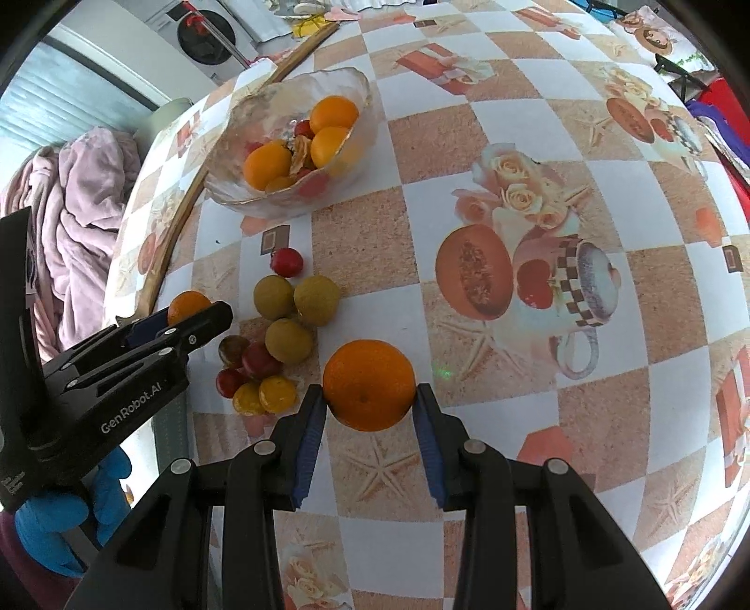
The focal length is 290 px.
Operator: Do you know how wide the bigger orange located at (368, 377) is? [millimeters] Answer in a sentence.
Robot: For the bigger orange located at (368, 377), the width is 36 millimeters.
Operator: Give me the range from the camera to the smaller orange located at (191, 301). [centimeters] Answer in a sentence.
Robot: The smaller orange located at (191, 301) is at a depth of 15.5 centimeters.
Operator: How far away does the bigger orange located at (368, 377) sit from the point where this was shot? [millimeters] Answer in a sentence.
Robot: From the viewpoint of this photo, the bigger orange located at (368, 377) is 105 millimeters away.
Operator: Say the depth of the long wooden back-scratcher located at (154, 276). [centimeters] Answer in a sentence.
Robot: Looking through the camera, the long wooden back-scratcher located at (154, 276) is about 23.6 centimeters away.
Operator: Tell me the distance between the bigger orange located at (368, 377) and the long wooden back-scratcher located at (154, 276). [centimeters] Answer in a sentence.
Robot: The distance separating the bigger orange located at (368, 377) and the long wooden back-scratcher located at (154, 276) is roughly 26.4 centimeters.
